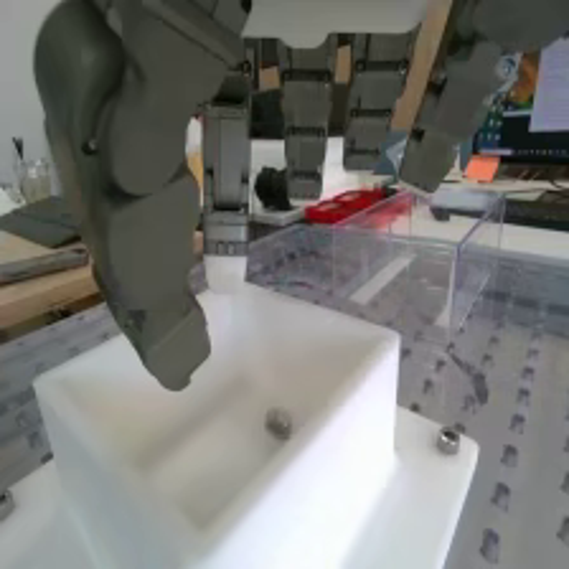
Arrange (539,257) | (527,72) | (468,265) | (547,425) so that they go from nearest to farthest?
(547,425)
(468,265)
(539,257)
(527,72)

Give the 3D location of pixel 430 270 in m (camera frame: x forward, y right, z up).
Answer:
(0.259, 0.106, 0.007)

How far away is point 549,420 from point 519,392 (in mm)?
21

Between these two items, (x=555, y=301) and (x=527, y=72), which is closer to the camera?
(x=555, y=301)

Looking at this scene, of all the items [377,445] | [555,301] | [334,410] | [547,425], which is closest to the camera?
[334,410]

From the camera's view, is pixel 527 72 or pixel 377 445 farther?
pixel 527 72

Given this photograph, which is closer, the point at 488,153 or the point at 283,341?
the point at 283,341

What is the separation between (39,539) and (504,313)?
333mm

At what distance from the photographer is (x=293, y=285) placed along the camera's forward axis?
370 mm

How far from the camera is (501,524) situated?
0.147 meters

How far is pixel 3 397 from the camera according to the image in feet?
0.776

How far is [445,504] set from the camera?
0.482 ft

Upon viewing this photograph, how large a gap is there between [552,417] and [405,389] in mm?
80

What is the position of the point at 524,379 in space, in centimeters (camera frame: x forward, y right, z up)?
(22.5, 15.4, -4.7)

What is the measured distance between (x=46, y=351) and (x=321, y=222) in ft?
2.209

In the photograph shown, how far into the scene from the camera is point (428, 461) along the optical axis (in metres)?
0.166

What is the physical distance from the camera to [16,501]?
0.535 feet

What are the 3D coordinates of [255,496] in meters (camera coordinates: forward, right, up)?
(0.093, -0.009, -0.043)

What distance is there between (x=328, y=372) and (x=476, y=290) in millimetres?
209

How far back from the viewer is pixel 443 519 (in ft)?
0.464

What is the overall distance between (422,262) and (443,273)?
0.016m

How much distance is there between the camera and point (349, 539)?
5.35 inches

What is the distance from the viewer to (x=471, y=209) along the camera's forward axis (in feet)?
1.198
